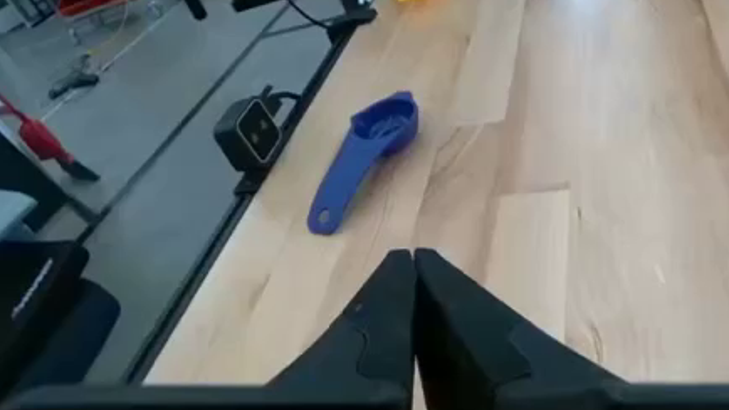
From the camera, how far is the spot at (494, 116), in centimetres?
39.8 centimetres

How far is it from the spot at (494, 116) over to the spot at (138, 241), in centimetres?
200.7 centimetres

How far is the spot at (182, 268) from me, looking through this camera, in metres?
1.900 metres

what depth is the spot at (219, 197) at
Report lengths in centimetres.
215.4 centimetres

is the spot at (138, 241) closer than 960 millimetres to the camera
no

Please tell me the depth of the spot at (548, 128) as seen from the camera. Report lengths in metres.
0.366 metres

